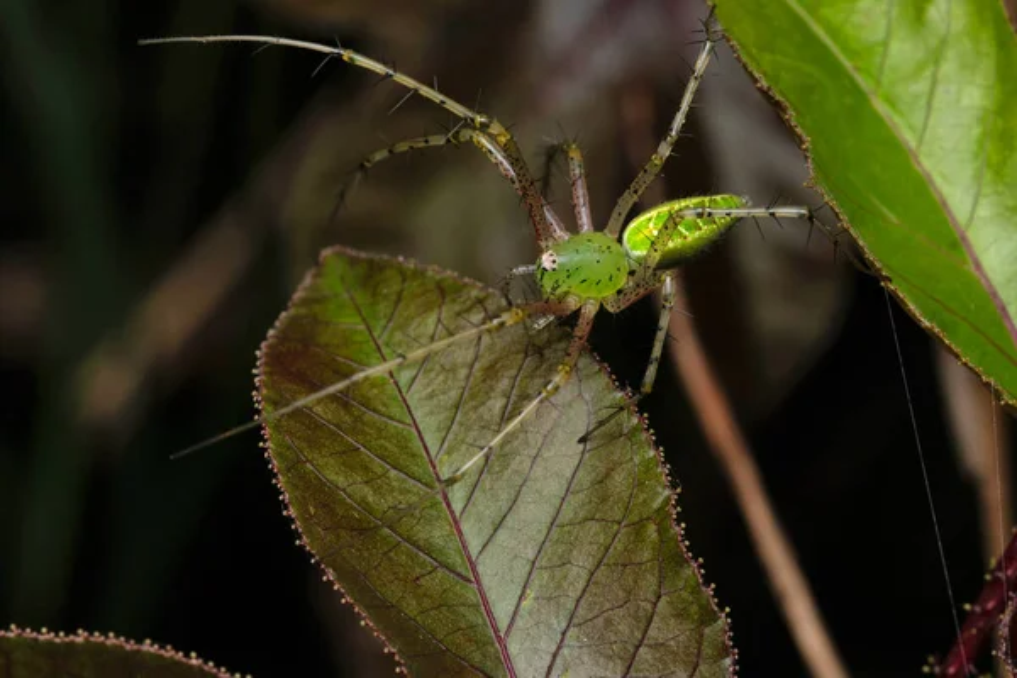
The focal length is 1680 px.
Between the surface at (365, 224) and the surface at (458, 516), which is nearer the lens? The surface at (458, 516), it seems.
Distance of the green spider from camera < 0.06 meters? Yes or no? no
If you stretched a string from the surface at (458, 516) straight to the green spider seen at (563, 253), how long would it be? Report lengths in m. roughly 0.030 meters
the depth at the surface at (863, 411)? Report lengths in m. I'd estimate 0.115 meters.
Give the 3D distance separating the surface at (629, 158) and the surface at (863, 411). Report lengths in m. roughly 0.024 meters
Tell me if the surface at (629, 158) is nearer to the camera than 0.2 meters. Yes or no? yes
